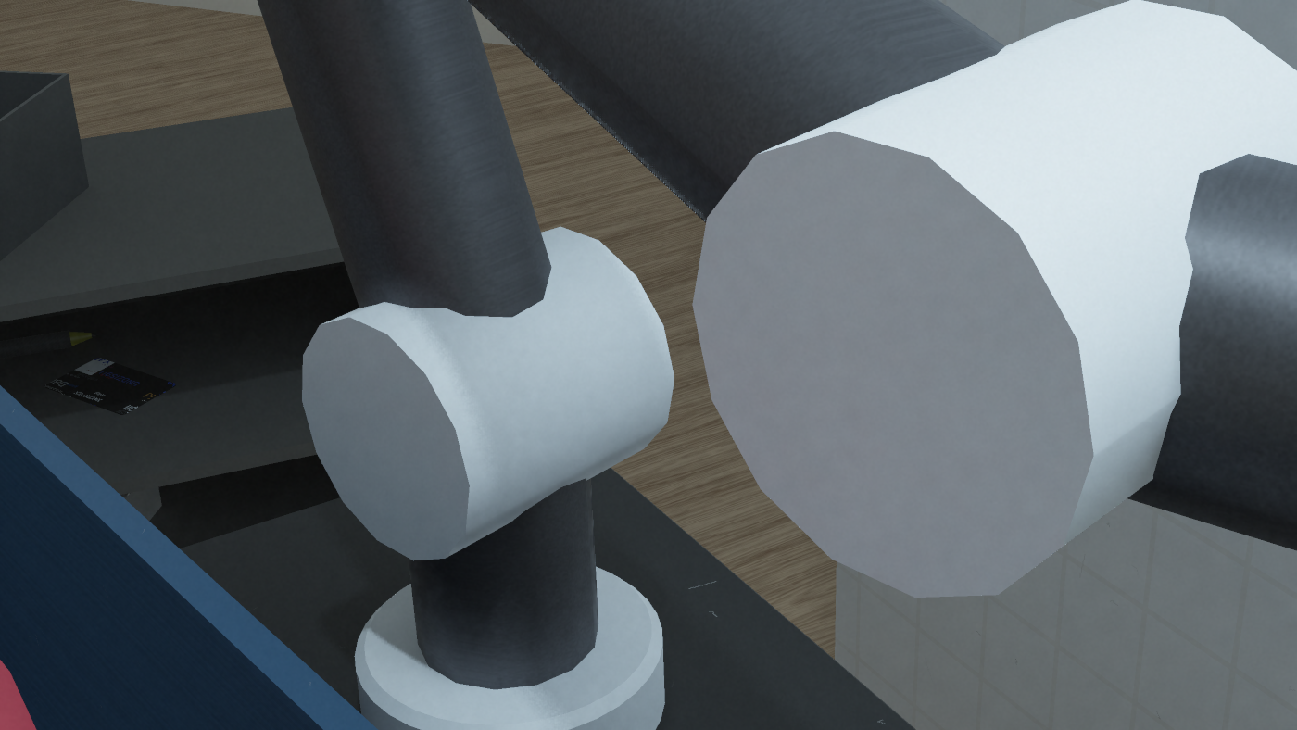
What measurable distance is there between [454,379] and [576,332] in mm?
52

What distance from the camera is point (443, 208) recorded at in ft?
2.006

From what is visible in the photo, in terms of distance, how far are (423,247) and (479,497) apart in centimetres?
8.3

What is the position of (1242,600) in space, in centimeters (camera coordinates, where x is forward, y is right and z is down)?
(78.8, 24.8, 9.8)

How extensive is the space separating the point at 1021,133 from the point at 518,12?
0.526ft

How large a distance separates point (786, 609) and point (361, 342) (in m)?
1.561

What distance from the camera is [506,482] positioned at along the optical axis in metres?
0.615

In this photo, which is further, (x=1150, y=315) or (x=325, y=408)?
(x=325, y=408)

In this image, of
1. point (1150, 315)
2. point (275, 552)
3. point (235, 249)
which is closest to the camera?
point (1150, 315)

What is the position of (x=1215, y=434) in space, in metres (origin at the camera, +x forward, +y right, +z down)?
(0.321, 0.096, 0.012)

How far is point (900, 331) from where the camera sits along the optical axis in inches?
12.79

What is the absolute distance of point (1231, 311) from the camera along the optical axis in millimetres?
317

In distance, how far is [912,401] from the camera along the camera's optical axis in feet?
1.078

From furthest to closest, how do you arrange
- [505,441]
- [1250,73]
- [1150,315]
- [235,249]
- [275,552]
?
1. [235,249]
2. [275,552]
3. [505,441]
4. [1250,73]
5. [1150,315]

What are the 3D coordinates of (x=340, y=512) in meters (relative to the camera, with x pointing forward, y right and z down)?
(0.852, -0.139, 0.067)

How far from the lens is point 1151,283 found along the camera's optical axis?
0.313 m

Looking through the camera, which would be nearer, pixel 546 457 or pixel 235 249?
pixel 546 457

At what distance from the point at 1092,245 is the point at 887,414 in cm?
4.9

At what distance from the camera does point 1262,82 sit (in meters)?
0.353

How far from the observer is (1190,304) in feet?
1.048

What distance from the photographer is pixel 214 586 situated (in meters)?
0.501

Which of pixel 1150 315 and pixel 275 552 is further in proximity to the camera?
pixel 275 552

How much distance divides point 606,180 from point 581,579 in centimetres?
262.6
